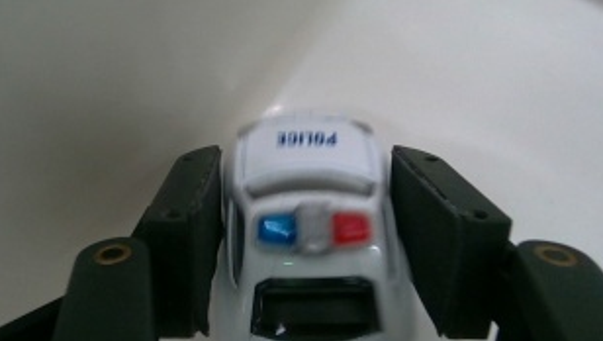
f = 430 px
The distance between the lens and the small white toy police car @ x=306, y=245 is 7.5 cm.
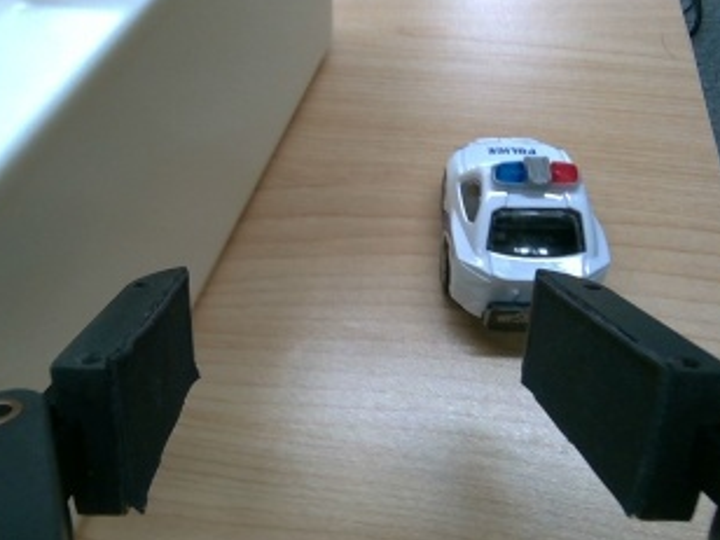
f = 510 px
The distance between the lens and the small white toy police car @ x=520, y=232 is 13.5 cm.
